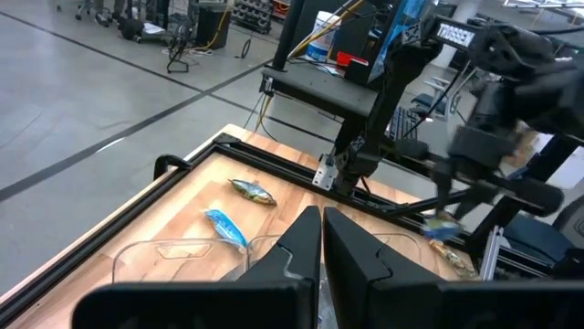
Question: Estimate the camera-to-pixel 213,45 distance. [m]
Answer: 4.21 metres

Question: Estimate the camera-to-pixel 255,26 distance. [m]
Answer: 5.10 metres

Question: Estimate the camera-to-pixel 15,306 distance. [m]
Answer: 0.38 metres

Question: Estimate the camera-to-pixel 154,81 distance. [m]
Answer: 3.00 metres

